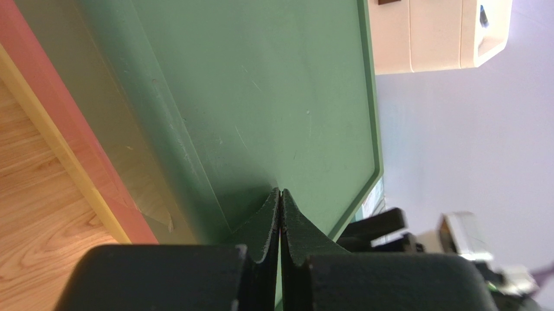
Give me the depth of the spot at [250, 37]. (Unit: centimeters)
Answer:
12.8 cm
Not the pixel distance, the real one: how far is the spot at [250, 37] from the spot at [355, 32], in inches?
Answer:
4.3 in
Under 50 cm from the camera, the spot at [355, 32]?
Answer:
yes
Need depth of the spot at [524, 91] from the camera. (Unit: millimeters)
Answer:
557 mm
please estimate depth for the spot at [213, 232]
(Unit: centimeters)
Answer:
11.5 cm
